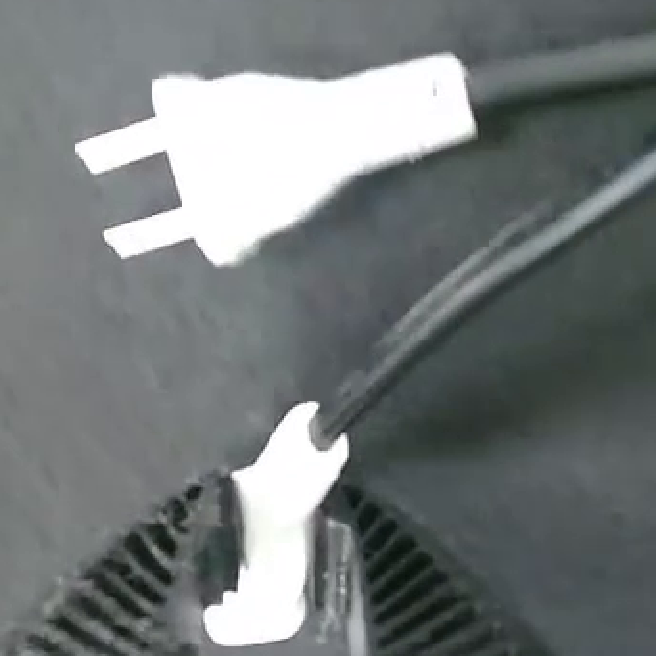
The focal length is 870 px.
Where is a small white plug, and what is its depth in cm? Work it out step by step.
Location: (261, 146)
Endpoints: (270, 75), (282, 228)
Size in the image = √((282 − 270)² + (228 − 75)²) = 153 px
Actual size ≈ 2.0 cm
Depth = focal length × actual size / size in the image = 870 × 2.0 / 153 = 11.4 cm
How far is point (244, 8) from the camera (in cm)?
12.3
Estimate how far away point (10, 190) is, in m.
0.14
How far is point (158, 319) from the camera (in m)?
0.14
